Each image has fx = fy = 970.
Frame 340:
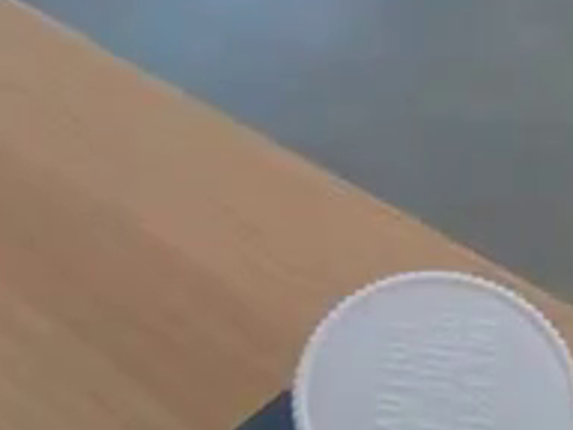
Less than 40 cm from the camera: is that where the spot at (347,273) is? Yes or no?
Yes
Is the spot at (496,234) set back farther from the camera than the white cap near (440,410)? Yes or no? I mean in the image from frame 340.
Yes
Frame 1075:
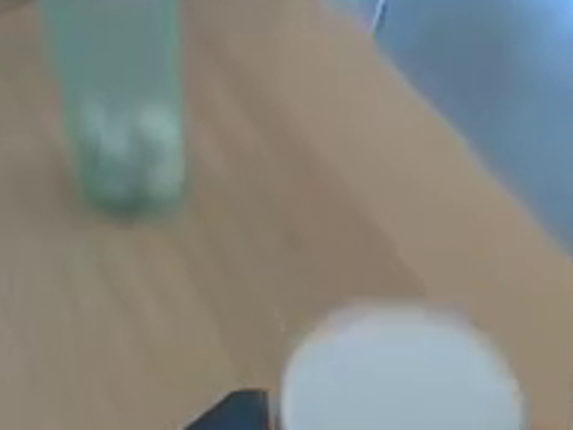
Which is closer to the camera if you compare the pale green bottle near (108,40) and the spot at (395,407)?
The spot at (395,407) is closer.
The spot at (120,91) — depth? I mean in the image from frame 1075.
It's about 18.0 cm away.
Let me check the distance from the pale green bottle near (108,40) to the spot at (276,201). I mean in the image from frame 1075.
They're about 5.1 cm apart.
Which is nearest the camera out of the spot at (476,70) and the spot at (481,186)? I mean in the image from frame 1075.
the spot at (481,186)
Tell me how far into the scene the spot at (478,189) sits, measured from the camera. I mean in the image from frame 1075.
Estimated at 20.7 cm.
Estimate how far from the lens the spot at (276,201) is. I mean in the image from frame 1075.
It's about 20.2 cm away.
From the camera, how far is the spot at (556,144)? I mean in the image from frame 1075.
About 164.0 cm.
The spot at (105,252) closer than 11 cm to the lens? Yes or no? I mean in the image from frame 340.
No
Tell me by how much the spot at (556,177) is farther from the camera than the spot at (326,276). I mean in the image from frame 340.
124.8 cm, approximately.
